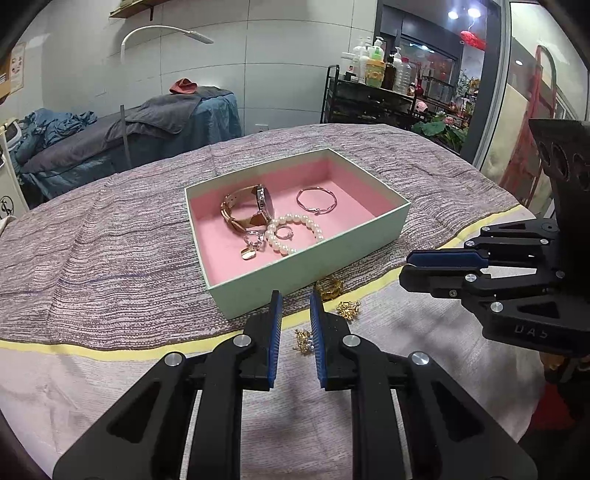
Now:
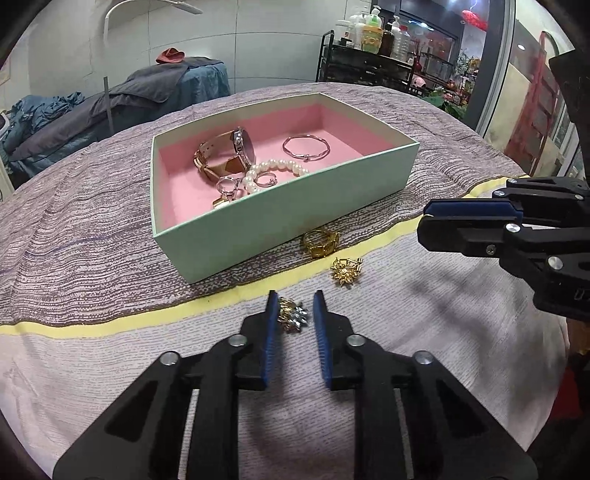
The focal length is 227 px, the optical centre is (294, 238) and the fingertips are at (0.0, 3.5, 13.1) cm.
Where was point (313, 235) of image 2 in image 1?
[323, 282]
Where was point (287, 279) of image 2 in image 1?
[303, 317]
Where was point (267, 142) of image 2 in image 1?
[283, 193]
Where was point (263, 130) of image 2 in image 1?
[279, 182]
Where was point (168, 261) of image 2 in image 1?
[207, 300]
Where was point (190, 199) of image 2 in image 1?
[219, 247]
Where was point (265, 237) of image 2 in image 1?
[287, 285]
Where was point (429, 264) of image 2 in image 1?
[414, 303]
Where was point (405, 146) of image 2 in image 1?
[398, 208]
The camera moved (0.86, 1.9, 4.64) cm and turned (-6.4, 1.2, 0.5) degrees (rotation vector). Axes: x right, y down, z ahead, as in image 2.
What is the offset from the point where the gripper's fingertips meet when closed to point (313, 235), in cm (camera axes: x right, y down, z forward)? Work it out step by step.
Match in image 1: (323, 282)
Lens distortion: small
With the camera's turn undone = (323, 282) rotated by (6.4, -1.2, -0.5) degrees = (318, 256)
Shift in y = 256 - 235 = 21 px
Pixels from centre = 256 - 238 = 18 px
Depth = (focal length · move down - pixels from centre · move ahead) / shift = (227 · 1.9 - 18 · 4.64) / 21 = (431.3 - 83.52) / 21 = 347.78 / 21 = 16.6 cm
Right of the camera = (x - centre x) · depth / focal length = (313 - 294) · 16.6 / 227 = 1.4 cm
Down from the camera = (y - centre y) · depth / focal length = (235 - 238) · 16.6 / 227 = -0.2 cm
From the fingertips = (right, down, depth) - fingertips = (1.4, -0.2, 16.6) - (0.0, 3.5, 13.1) = (1.4, -3.7, 3.5) cm
Between the fingers? no
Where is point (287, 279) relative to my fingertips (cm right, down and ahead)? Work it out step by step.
Match in image 1: (303, 317)
Lens distortion: small
With the camera's turn undone = (303, 317) rotated by (6.4, -1.2, -0.5) degrees = (299, 289)
Shift in x = 299 - 287 = 12 px
Pixels from centre = 299 - 294 = 5 px
Depth = (focal length · move right - pixels from centre · move ahead) / shift = (227 · 0.86 - 5 · 4.64) / 12 = (195.22 - 23.2) / 12 = 172.02 / 12 = 14.3 cm
Right of the camera = (x - centre x) · depth / focal length = (287 - 294) · 14.3 / 227 = -0.4 cm
Down from the camera = (y - centre y) · depth / focal length = (279 - 238) · 14.3 / 227 = 2.6 cm
From the fingertips = (right, down, depth) - fingertips = (-0.4, 2.6, 14.3) - (0.0, 3.5, 13.1) = (-0.4, -0.9, 1.2) cm
Between the fingers? maybe
